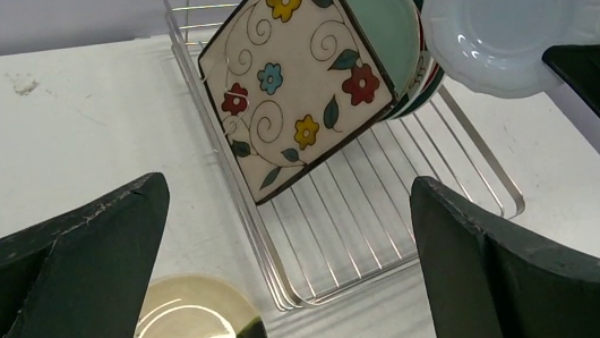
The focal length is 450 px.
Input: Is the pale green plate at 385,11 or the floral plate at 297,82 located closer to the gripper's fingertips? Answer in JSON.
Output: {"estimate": "floral plate"}
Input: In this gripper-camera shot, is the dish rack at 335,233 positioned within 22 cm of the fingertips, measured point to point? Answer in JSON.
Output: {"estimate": false}
